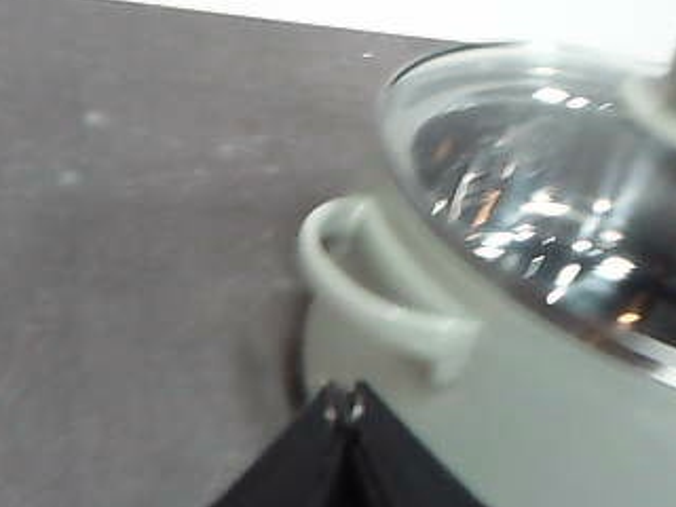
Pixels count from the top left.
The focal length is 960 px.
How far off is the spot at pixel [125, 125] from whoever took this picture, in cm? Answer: Roughly 58.7 cm.
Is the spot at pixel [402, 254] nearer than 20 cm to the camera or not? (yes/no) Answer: No.
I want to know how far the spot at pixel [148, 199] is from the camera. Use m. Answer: Around 0.526 m.
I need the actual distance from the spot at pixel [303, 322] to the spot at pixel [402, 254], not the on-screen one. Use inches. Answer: roughly 6.6 in
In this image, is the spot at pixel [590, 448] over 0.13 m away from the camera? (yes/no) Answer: Yes.
